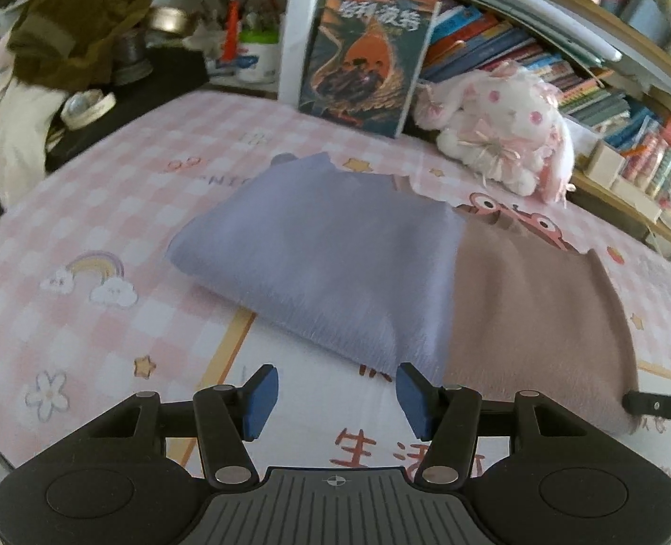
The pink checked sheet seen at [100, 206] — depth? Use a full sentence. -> From the viewpoint of this photo, the pink checked sheet seen at [100, 206] is 29.5 centimetres away.
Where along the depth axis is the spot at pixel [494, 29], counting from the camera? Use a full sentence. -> From the viewpoint of this photo, the spot at pixel [494, 29] is 42.7 centimetres away.
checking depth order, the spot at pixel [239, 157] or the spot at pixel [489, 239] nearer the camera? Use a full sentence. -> In the comparison between the spot at pixel [239, 157] and the spot at pixel [489, 239], the closer to the camera is the spot at pixel [489, 239].
